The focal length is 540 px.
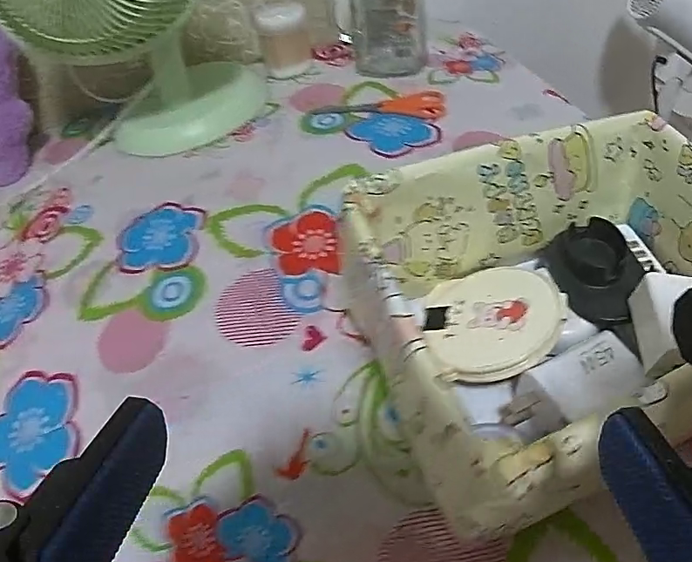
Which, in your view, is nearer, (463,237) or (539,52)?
(463,237)

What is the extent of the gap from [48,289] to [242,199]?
172 millimetres

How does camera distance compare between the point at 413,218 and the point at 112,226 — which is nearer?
the point at 413,218

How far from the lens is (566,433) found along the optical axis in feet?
0.492

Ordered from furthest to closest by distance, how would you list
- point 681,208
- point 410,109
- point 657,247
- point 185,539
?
1. point 410,109
2. point 657,247
3. point 681,208
4. point 185,539

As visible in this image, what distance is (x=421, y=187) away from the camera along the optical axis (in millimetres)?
253

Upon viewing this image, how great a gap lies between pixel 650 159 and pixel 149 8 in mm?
369

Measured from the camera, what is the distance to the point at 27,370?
320 mm

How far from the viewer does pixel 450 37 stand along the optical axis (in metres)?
0.598

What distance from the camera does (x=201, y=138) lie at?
483 mm

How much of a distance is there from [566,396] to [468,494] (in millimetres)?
84

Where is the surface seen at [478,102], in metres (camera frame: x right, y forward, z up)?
(0.124, 0.478, 0.169)

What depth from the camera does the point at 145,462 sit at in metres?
0.103

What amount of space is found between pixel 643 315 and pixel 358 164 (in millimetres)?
262

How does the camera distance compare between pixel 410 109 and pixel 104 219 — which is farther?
pixel 410 109

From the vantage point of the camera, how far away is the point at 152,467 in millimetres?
105

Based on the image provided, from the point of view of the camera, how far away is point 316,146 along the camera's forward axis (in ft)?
1.487

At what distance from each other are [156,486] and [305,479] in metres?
0.081

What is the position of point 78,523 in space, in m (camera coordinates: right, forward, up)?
(-0.044, 0.074, -0.040)

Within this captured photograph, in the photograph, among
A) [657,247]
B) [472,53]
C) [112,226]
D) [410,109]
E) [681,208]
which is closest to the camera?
[681,208]

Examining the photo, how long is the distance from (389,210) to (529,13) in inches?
22.93

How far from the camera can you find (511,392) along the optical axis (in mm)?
251

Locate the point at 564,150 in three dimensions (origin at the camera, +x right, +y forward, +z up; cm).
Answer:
(11.6, 26.3, 6.9)
